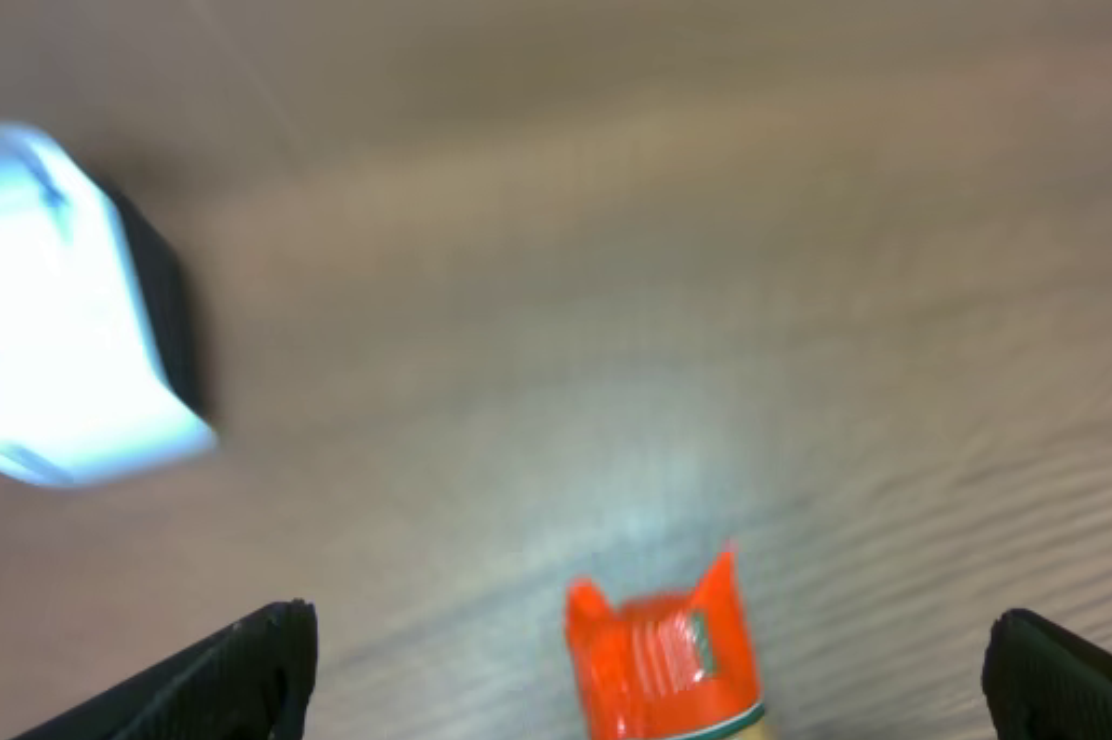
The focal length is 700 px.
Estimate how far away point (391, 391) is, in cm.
34.0
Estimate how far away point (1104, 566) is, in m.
0.321
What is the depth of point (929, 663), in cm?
30.6
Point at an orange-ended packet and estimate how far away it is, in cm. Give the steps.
Position in the image: (663, 656)
Edges: (581, 702), (753, 662)
Size in pixels = √((753 - 581)² + (702 - 662)²) = 177 px
True size ≈ 6.8 cm
Distance = focal length × true size / size in pixels = 700 × 6.8 / 177 = 26.9 cm
